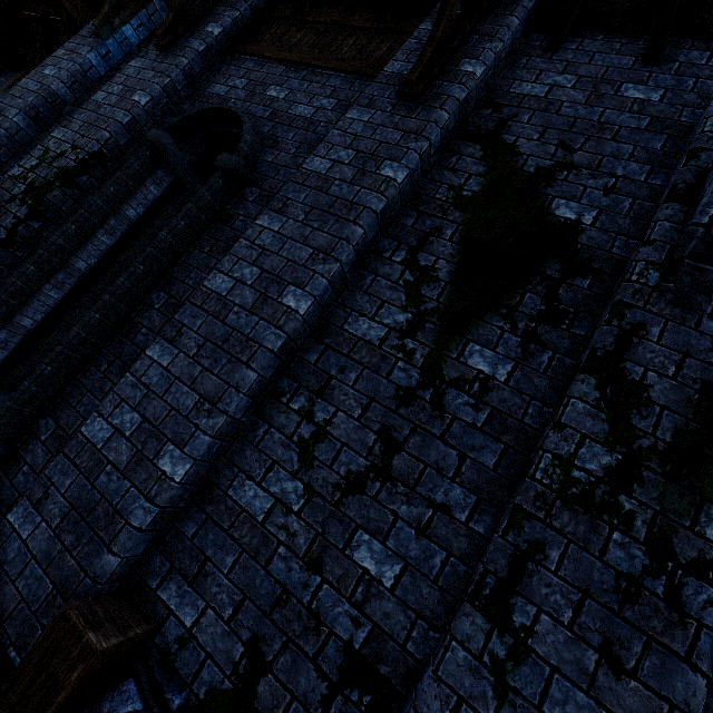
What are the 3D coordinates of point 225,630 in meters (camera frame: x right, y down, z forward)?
(-0.84, 1.76, 2.29)

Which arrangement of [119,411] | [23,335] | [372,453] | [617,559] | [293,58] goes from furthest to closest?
[293,58] > [23,335] > [119,411] > [372,453] > [617,559]

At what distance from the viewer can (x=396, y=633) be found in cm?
210

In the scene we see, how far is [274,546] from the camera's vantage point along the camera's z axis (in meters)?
2.43

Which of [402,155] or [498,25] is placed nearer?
[402,155]

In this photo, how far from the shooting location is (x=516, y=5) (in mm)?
3754

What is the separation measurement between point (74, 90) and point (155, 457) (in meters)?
6.43

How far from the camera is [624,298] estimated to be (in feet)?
7.60

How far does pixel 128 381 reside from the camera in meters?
2.87

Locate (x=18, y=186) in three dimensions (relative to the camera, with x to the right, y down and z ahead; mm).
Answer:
(-4149, -2085, 4375)

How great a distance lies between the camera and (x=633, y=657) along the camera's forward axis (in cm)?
165

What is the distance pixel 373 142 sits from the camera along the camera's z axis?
3377 mm

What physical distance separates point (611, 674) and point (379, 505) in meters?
1.35

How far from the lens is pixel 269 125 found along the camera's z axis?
429 centimetres

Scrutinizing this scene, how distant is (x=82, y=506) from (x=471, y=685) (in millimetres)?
2667

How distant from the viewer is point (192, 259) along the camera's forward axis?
12.0 feet

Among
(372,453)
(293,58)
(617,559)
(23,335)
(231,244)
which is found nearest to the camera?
(617,559)

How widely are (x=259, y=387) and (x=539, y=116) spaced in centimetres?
368

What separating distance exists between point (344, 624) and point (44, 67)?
8.58 m

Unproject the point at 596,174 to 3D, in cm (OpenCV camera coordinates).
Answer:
(207, -157, 307)

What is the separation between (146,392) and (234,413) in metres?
0.75

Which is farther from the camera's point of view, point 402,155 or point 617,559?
point 402,155

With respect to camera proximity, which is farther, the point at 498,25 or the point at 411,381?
the point at 498,25
